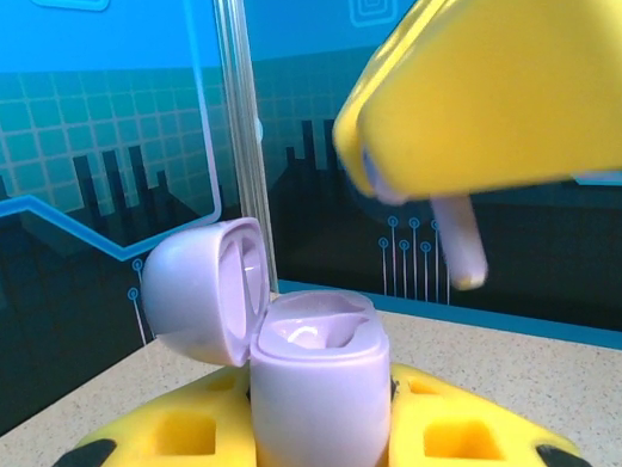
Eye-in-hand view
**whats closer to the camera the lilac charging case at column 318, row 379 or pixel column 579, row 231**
The lilac charging case at column 318, row 379.

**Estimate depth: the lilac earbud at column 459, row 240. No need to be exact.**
8 centimeters.

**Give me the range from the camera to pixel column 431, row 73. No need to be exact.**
6 centimeters.

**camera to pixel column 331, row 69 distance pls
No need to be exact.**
74 centimeters.

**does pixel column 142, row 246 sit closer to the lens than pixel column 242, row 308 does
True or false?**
False.

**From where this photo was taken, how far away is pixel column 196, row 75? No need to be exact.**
76 centimeters.

